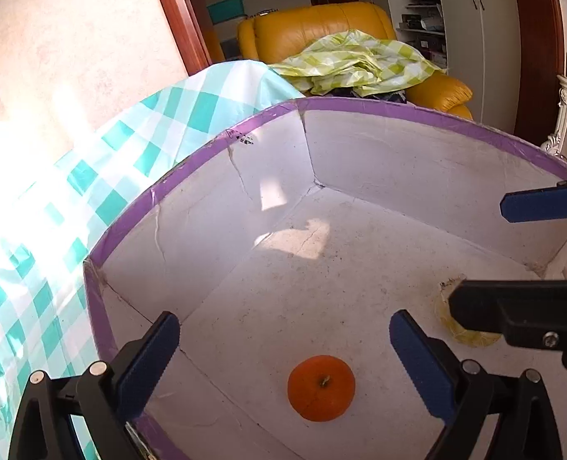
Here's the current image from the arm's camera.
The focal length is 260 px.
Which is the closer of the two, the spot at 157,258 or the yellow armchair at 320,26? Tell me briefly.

The spot at 157,258, I think.

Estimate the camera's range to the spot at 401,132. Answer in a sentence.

The camera is 19.7 cm from the spot at 401,132.

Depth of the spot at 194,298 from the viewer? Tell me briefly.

Roughly 22.4 cm.

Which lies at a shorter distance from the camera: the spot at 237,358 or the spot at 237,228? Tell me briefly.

Should be the spot at 237,358.

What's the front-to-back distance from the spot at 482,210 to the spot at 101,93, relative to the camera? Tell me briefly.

About 38.1 cm further away.

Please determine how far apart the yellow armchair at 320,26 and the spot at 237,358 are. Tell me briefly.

Estimated: 135.2 cm.

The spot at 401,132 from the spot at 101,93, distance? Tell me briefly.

Roughly 82.8 cm in a straight line.

